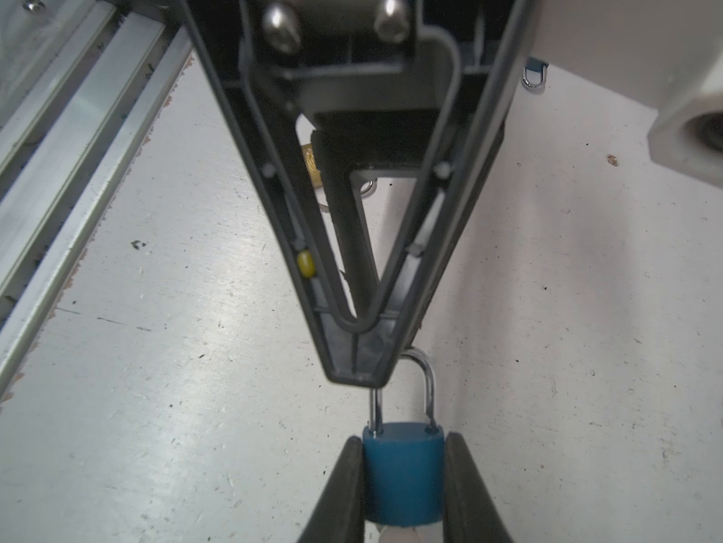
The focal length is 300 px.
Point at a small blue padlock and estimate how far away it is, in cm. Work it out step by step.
Pixel: (404, 447)
Edge pixels: (362, 438), (443, 436)
Size in pixels = sqrt((443 - 362)^2 + (438 - 436)^2) = 81 px
True size ≈ 2.4 cm
Depth = focal length * true size / size in pixels = 300 * 2.4 / 81 = 8.9 cm
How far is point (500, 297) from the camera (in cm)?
20.3
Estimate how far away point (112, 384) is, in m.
0.145
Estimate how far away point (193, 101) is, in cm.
19.3
